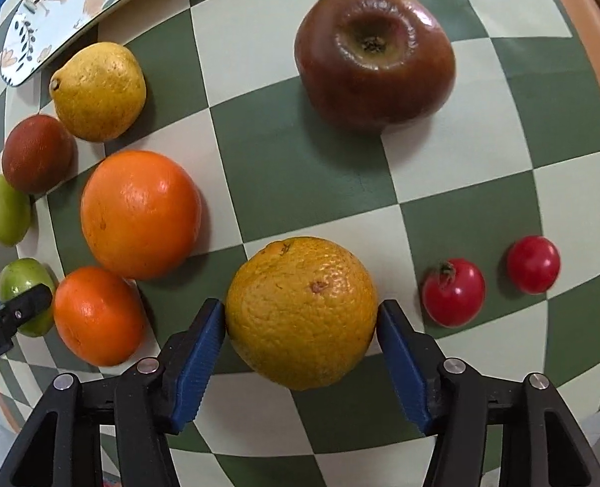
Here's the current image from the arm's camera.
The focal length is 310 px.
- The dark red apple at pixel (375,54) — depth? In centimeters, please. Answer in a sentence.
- The camera is separated from the dark red apple at pixel (375,54) by 8.4 cm.
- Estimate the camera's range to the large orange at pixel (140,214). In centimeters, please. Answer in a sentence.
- The large orange at pixel (140,214) appears at a camera distance of 11.7 cm.
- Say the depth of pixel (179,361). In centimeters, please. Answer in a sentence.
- From where the picture was taken, pixel (179,361) is about 8.1 cm away.
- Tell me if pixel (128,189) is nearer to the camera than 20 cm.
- Yes
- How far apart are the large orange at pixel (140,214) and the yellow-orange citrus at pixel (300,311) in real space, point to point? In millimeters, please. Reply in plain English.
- Straight-line distance, the large orange at pixel (140,214) to the yellow-orange citrus at pixel (300,311): 77 mm.
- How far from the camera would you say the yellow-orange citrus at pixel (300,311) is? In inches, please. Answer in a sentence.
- Along the camera's viewing axis, the yellow-orange citrus at pixel (300,311) is 3.9 in out.
